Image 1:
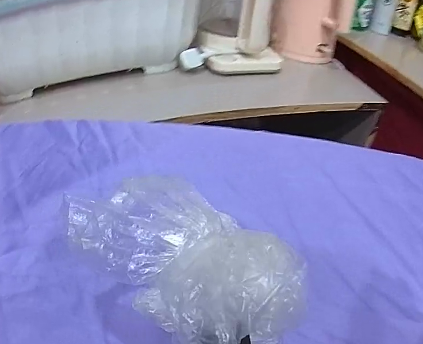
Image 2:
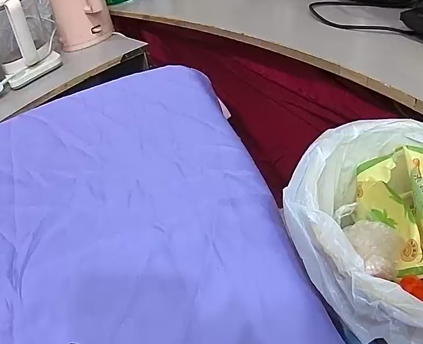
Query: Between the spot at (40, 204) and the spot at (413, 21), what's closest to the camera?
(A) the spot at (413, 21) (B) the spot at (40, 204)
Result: (B) the spot at (40, 204)
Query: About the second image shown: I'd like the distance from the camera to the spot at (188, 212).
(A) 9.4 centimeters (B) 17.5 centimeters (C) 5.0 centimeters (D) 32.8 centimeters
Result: (D) 32.8 centimeters
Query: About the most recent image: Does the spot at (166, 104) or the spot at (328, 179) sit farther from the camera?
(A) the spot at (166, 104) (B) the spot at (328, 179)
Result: (A) the spot at (166, 104)
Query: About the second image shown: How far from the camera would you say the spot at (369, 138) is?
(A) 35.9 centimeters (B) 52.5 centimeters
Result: (A) 35.9 centimeters
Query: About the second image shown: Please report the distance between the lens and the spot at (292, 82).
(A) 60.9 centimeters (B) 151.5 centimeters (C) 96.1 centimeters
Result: (A) 60.9 centimeters
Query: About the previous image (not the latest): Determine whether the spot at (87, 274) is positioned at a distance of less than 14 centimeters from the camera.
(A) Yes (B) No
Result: (B) No
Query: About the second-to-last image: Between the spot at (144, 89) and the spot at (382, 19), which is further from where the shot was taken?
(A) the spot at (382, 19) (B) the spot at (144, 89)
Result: (A) the spot at (382, 19)
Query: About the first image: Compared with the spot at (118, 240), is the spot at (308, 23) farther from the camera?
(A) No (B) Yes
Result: (B) Yes
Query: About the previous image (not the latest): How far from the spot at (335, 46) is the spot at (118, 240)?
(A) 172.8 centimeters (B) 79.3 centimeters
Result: (B) 79.3 centimeters
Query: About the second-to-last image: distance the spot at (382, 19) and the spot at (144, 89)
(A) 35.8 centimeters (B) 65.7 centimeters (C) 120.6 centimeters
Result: (B) 65.7 centimeters
